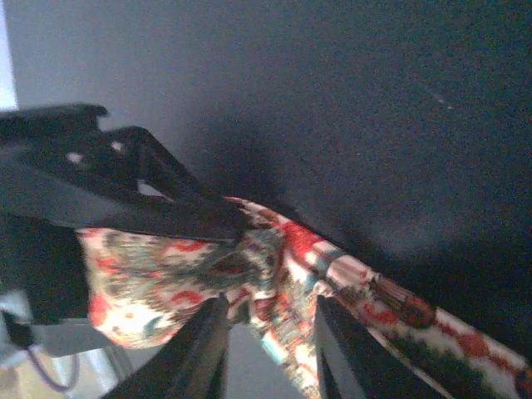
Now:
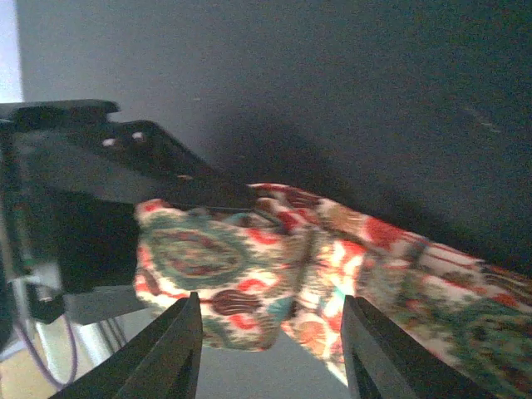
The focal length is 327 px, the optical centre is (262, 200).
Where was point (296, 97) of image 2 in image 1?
[254, 84]
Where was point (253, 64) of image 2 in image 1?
[213, 51]
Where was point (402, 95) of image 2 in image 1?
[357, 73]
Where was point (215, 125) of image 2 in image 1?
[181, 119]
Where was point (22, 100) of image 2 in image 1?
[14, 103]
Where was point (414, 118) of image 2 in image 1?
[370, 99]
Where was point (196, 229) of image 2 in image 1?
moved
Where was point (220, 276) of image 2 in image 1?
moved
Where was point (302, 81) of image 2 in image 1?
[259, 66]
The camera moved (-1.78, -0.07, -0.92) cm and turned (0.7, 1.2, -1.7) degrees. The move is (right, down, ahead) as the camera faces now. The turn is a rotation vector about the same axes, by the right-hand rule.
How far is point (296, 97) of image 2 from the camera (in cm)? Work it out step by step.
In image 1: (254, 84)
Lens distortion: small
Without the rotation = (254, 84) rotated by (-0.7, -1.2, 1.7) degrees = (251, 88)
Parallax in x = 251 - 296 = -45 px
Pixels from centre = 251 - 262 = -11 px
Depth = (focal length * move right - pixels from centre * move ahead) / parallax = (327 * (-1.78) - (-11) * (-0.92)) / (-45) = (-582.06 - 10.12) / (-45) = -592.18 / (-45) = 13.2 cm
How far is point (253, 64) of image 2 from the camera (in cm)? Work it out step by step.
In image 1: (213, 51)
Lens distortion: small
Without the rotation = (213, 51) rotated by (-0.7, -1.2, 1.7) degrees = (211, 54)
Parallax in x = 211 - 253 = -42 px
Pixels from centre = 211 - 262 = -51 px
Depth = (focal length * move right - pixels from centre * move ahead) / parallax = (327 * (-1.78) - (-51) * (-0.92)) / (-42) = (-582.06 - 46.92) / (-42) = -628.98 / (-42) = 15.0 cm
